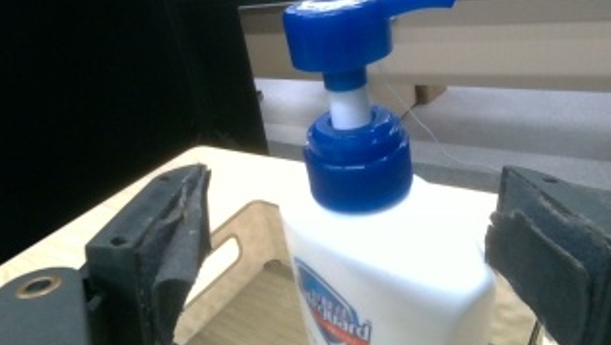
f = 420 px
Looking through the camera, the spot at pixel (109,239) is about 0.072 m away.
Of the blue pump seen at (357,20) and the spot at pixel (359,123), the one nearer the lens is the blue pump seen at (357,20).
The z-distance from the camera to the spot at pixel (227,309) is 0.396 m.
